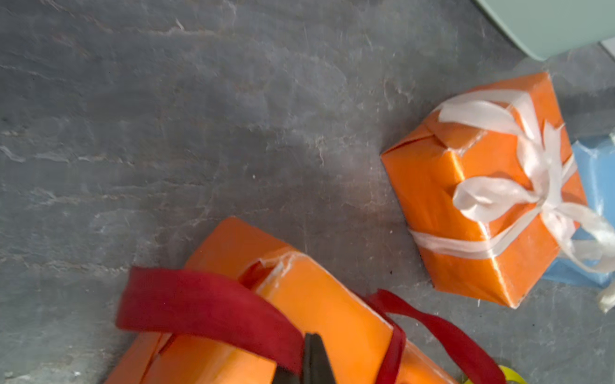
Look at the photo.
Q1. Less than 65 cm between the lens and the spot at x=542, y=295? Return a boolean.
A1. True

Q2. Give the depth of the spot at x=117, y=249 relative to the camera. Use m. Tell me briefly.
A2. From where the picture was taken, the spot at x=117, y=249 is about 0.190 m away.

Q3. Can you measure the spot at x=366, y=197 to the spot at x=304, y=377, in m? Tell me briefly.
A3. Going straight from the spot at x=366, y=197 to the spot at x=304, y=377 covers 0.208 m.

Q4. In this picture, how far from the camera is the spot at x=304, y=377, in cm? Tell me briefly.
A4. Measured from the camera, the spot at x=304, y=377 is 7.7 cm away.

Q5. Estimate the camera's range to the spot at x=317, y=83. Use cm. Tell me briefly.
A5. The range from the camera to the spot at x=317, y=83 is 24.8 cm.

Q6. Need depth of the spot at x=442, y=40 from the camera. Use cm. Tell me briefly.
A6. Looking through the camera, the spot at x=442, y=40 is about 31.3 cm away.

